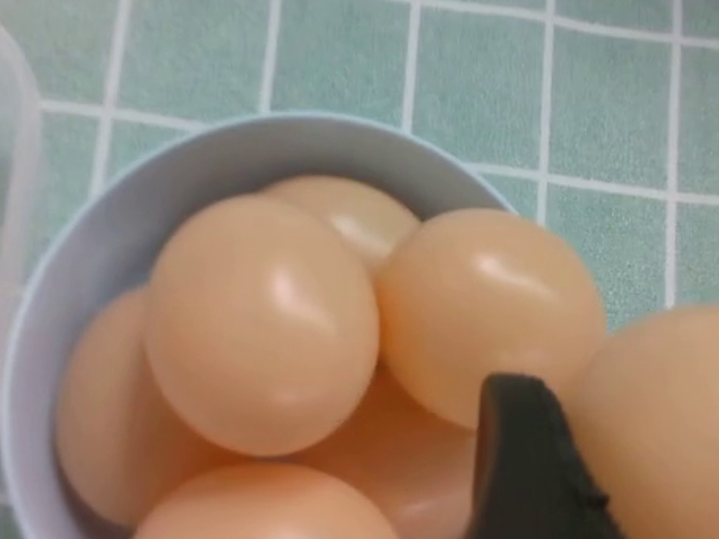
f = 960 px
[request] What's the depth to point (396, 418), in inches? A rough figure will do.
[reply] 8 in from the camera.
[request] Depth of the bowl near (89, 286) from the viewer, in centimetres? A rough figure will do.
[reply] Depth: 21 cm.
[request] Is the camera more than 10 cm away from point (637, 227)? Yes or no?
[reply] Yes.
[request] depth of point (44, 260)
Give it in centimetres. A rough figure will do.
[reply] 19 cm, roughly.
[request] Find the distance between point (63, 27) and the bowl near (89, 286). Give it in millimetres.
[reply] They're about 78 mm apart.
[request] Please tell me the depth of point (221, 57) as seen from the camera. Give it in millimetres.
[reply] Estimated at 252 mm.
